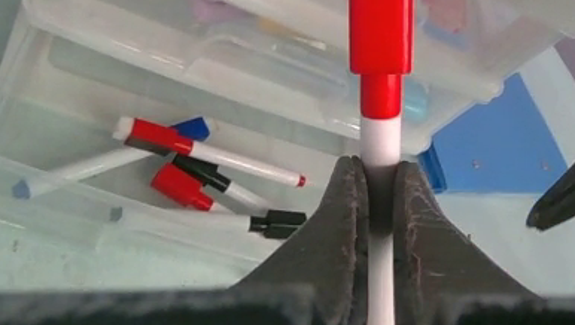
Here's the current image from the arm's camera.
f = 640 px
**Question:** Estimate the distance from the camera to the surface at (152, 127). (in cm) Digits only.
**Answer:** 35.6

**Question:** Estimate the distance from the camera to the surface at (15, 184). (in cm) Digits only.
**Answer:** 33.4

**Question:** Estimate the distance from the camera to the surface at (258, 27). (in cm) Digits only.
**Answer:** 32.0

